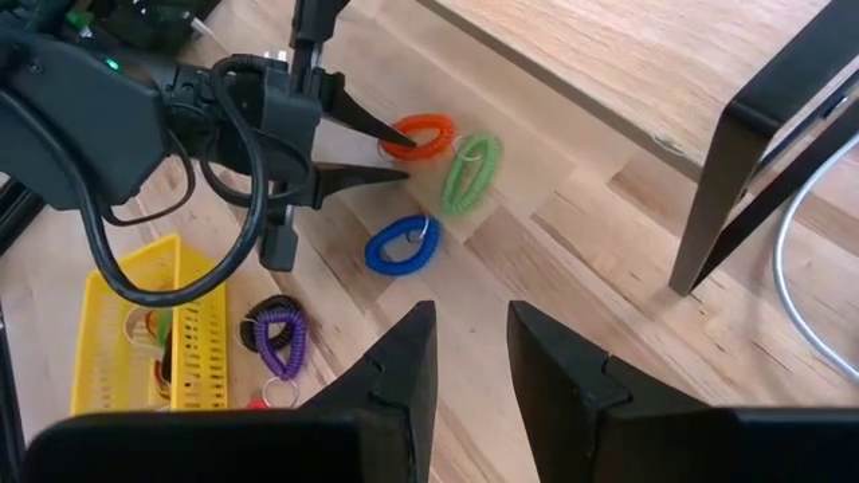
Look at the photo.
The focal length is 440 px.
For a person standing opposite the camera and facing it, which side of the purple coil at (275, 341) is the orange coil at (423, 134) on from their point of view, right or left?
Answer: Left
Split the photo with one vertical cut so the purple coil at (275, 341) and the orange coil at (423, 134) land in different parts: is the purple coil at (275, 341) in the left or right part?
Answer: Left
